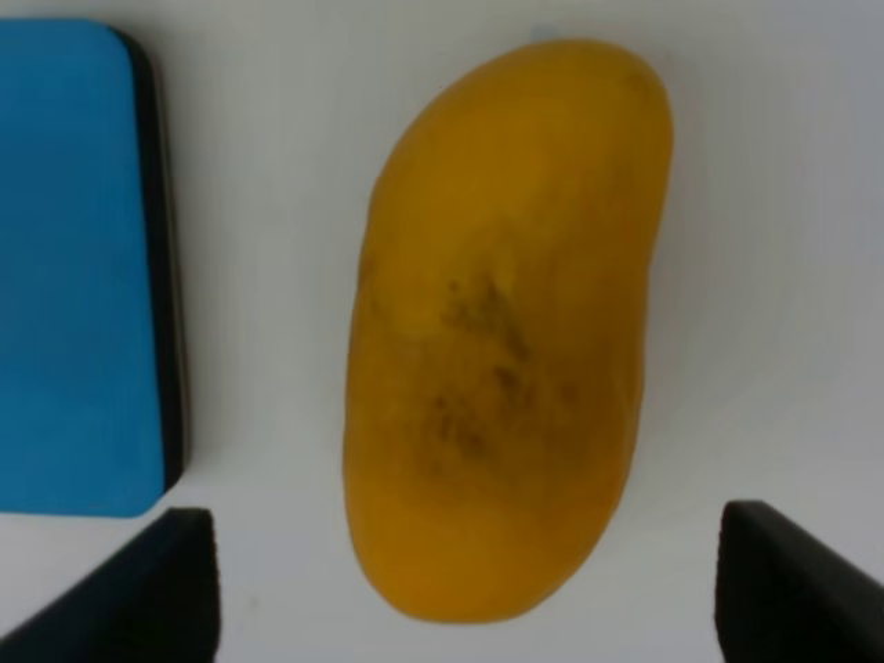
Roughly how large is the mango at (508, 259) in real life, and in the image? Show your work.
Real size ≈ 11.3 cm
Edge pixels: (465, 621), (534, 44)
Apparent size = √((534 - 465)² + (621 - 44)²) = 581 px
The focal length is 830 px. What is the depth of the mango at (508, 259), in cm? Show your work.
Distance = focal length · real size / apparent size = 830 · 11.3 / 581 = 16.1 cm
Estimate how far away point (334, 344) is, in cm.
20.3
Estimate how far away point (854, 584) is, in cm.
9.2
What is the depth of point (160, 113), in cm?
19.4
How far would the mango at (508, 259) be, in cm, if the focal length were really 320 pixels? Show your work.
Distance = focal length · real size / apparent size = 320 · 11.3 / 581 = 6.2 cm
